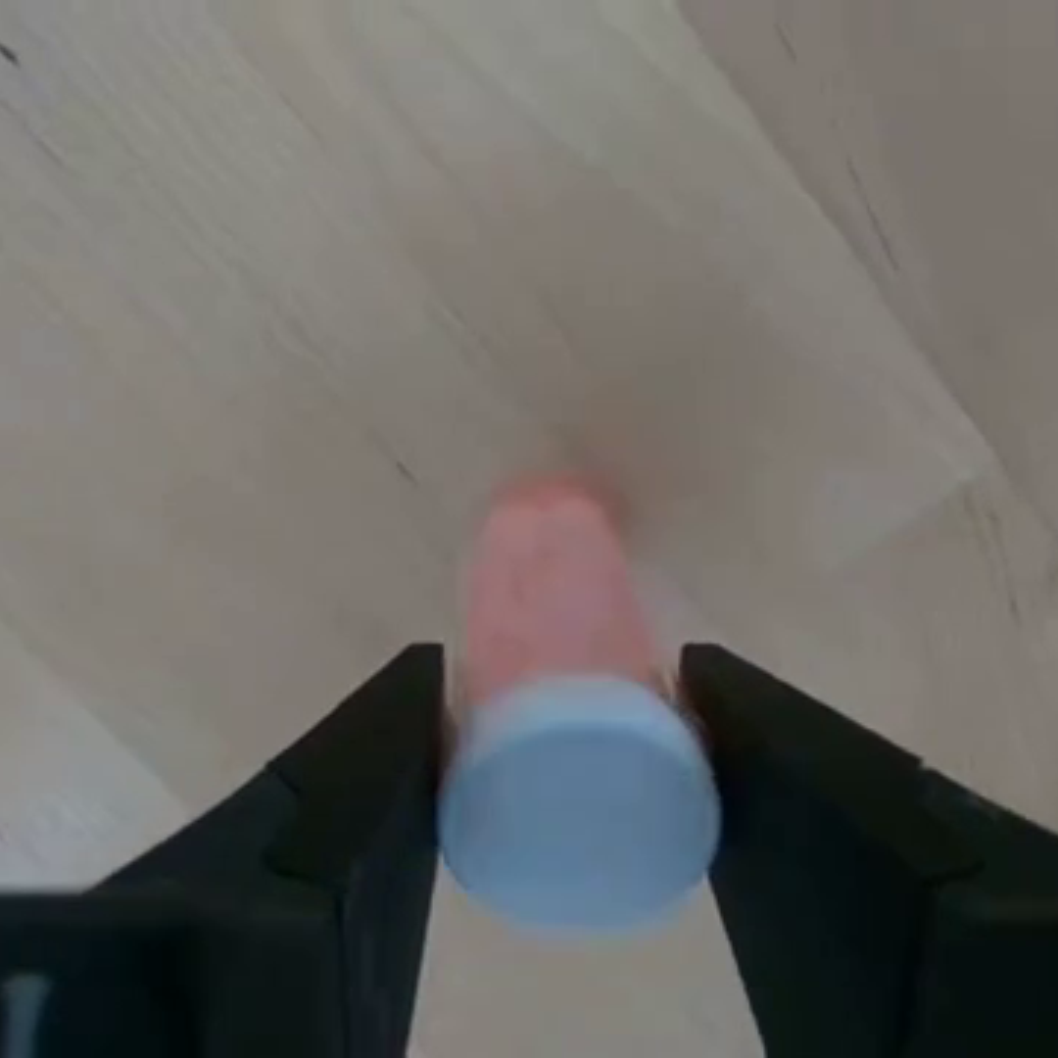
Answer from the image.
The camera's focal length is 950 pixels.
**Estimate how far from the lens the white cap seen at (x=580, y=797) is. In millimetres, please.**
Roughly 80 millimetres.

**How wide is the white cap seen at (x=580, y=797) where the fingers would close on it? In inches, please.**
Roughly 0.9 inches.

